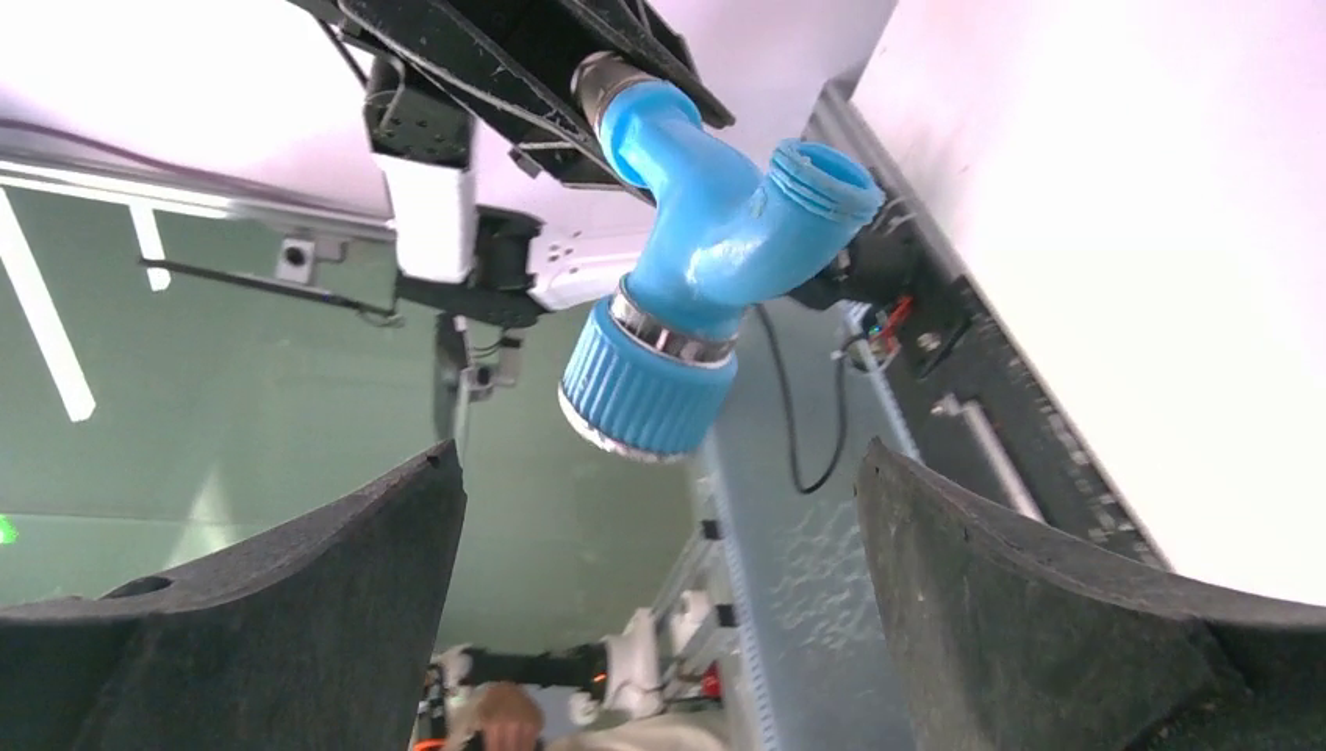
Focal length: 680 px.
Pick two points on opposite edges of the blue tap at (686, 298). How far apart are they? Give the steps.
True size: about 7.1 cm
Opposite edges: (624, 455), (743, 155)
Size in pixels = sqrt((743 - 624)^2 + (455 - 155)^2) = 323 px
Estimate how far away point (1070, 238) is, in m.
0.428
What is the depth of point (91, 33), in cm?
66.0
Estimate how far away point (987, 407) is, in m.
0.476
